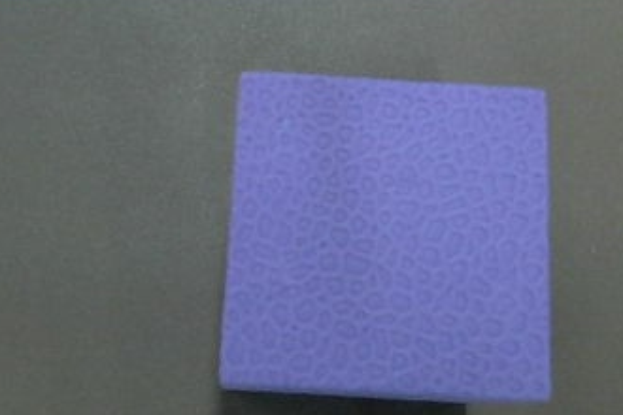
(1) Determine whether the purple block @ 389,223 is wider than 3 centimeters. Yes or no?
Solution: Yes
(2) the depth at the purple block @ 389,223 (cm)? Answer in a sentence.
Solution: The camera sees the purple block @ 389,223 at a depth of 16.8 centimeters.
